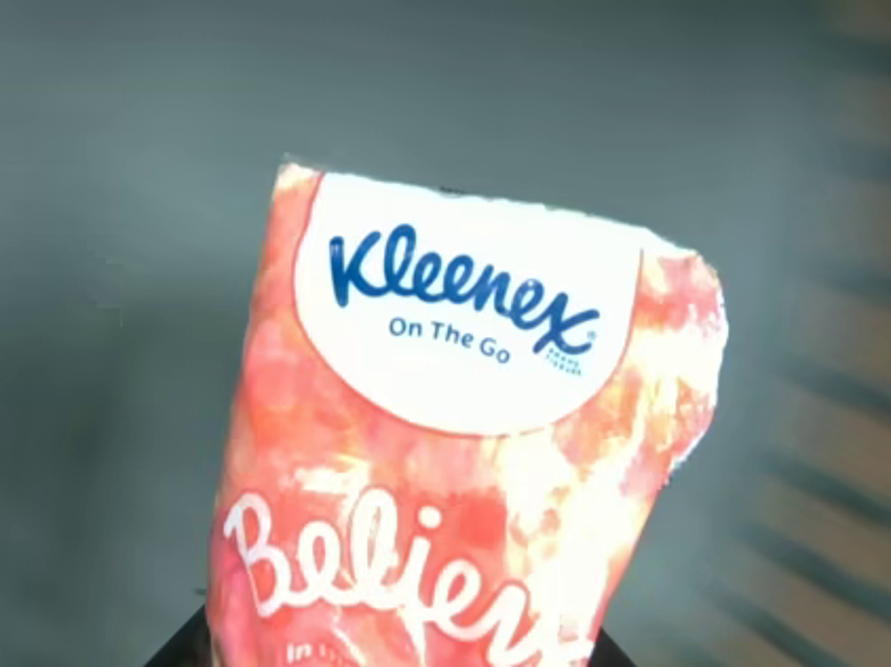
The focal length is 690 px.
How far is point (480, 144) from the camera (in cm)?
22.3
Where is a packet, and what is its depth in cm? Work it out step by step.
Position in the image: (474, 404)
Edges: (227, 455), (640, 527)
Size in the image = √((640 - 227)² + (527 - 455)²) = 419 px
True size ≈ 4.7 cm
Distance from the camera = focal length · true size / size in the image = 690 · 4.7 / 419 = 7.7 cm
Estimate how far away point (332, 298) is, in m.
0.08
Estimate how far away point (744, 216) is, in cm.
23.7
